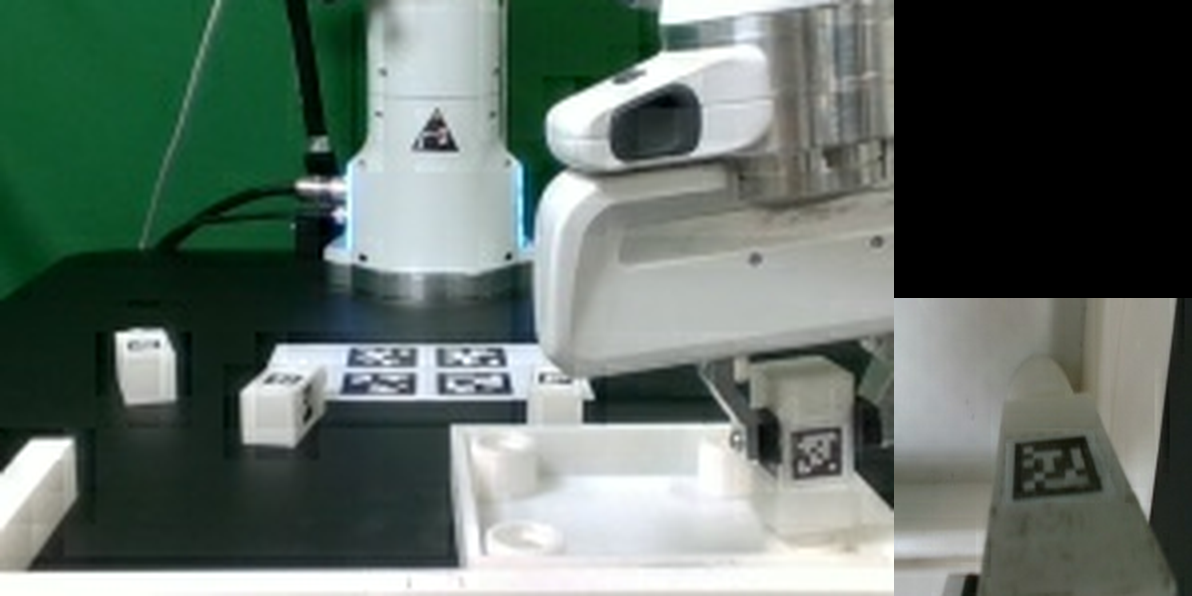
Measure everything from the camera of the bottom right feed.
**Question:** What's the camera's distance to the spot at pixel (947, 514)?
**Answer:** approx. 12.3 cm

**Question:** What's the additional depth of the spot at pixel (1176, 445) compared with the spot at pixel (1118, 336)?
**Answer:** approx. 4.5 cm

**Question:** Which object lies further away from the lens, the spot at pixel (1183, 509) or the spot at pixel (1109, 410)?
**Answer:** the spot at pixel (1183, 509)

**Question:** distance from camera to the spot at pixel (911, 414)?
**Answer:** approx. 13.3 cm

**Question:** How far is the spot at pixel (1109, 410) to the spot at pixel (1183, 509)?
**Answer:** approx. 7.5 cm

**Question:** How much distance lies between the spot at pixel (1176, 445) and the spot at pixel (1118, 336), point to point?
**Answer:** approx. 6.5 cm

